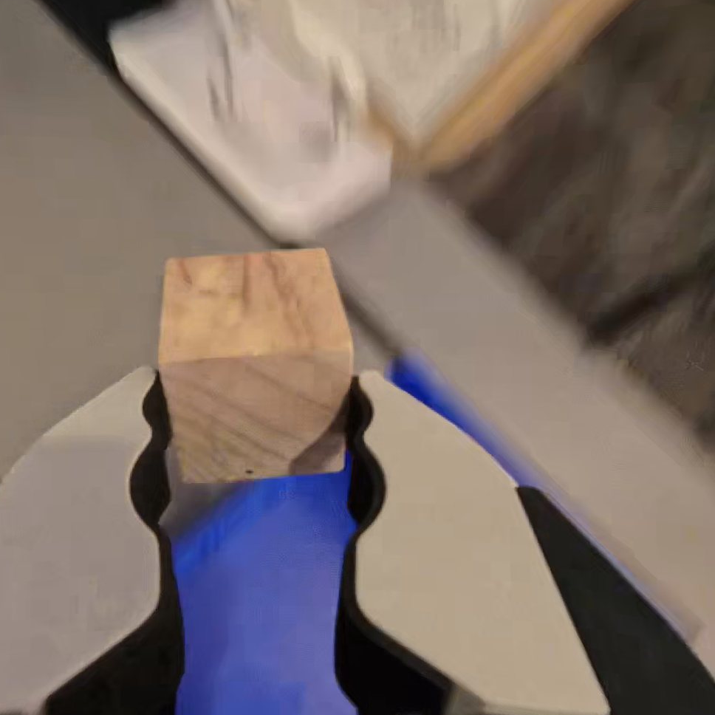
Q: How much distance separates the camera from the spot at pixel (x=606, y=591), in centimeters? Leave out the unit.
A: 8.0
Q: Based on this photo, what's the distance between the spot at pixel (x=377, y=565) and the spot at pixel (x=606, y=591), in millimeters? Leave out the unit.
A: 29
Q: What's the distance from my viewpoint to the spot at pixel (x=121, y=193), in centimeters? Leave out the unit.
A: 42.4
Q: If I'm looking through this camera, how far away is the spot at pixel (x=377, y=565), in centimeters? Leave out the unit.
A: 7.9
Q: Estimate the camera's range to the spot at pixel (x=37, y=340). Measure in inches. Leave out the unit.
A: 13.5
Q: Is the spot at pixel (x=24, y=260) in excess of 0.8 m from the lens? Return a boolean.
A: False
